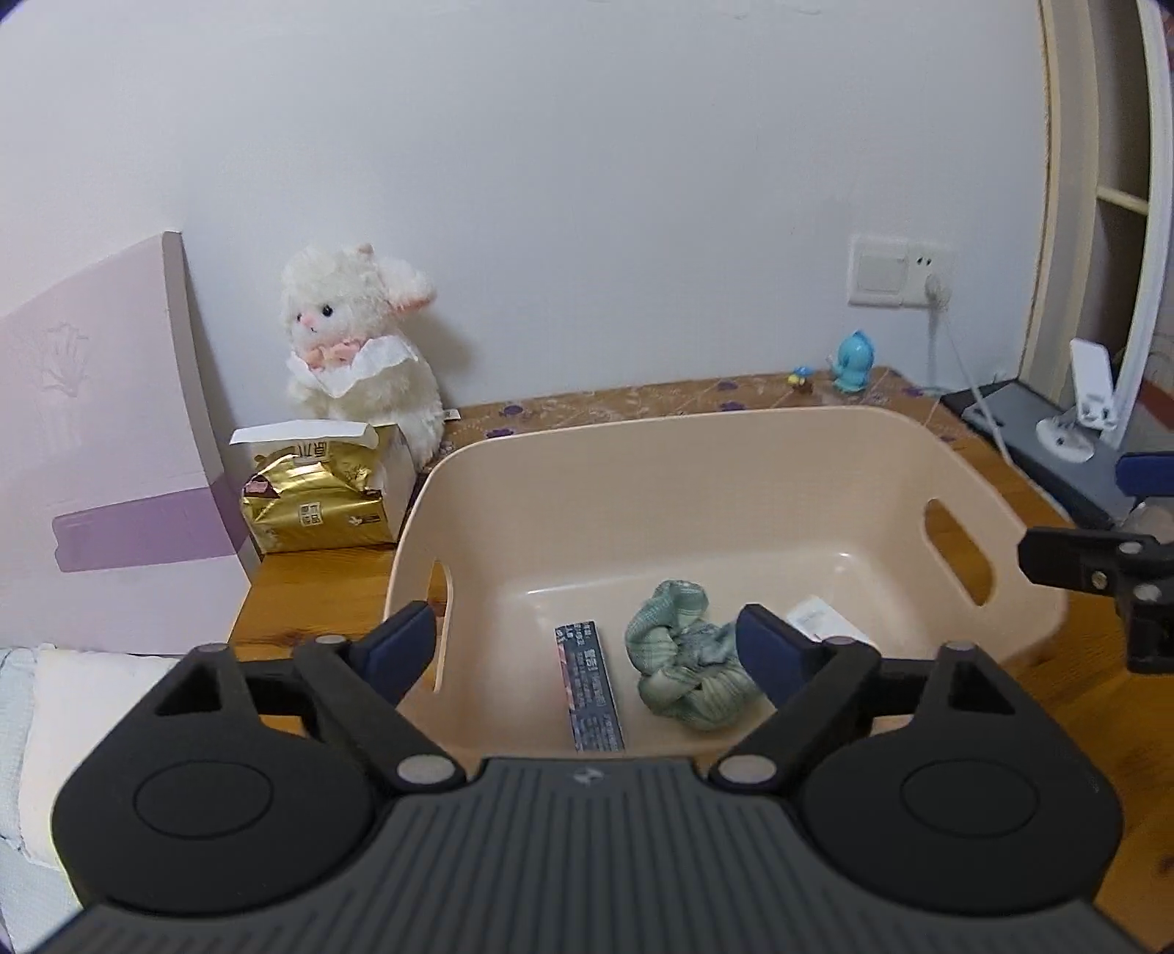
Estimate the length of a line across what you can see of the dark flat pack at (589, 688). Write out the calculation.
Actual size ≈ 2.4 cm
Endpoints: (566, 693), (609, 684)
Size in the image = sqrt((609 - 566)^2 + (693 - 684)^2) = 44 px
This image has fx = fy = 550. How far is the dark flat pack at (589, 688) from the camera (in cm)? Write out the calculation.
Depth = focal length * actual size / size in the image = 550 * 2.4 / 44 = 30.0 cm
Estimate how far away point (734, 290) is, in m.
0.60
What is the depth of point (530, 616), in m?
0.36
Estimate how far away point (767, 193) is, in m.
0.54
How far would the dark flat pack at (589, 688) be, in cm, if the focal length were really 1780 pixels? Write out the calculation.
Depth = focal length * actual size / size in the image = 1780 * 2.4 / 44 = 97.1 cm
